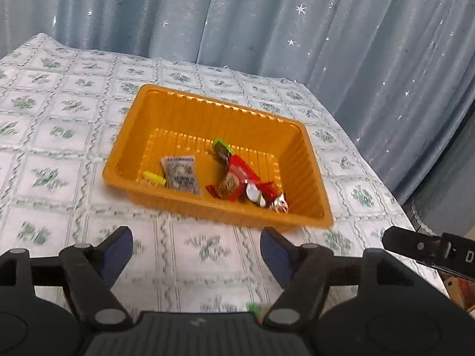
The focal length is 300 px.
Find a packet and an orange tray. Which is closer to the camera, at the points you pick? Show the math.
Packet: at (177, 167), depth ≈ 39.1 cm
Orange tray: at (166, 123), depth ≈ 47.0 cm
Comparison: 39.1 < 47.0
Closer: packet
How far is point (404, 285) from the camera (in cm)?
6.7
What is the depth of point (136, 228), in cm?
33.4
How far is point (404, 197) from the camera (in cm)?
122.4
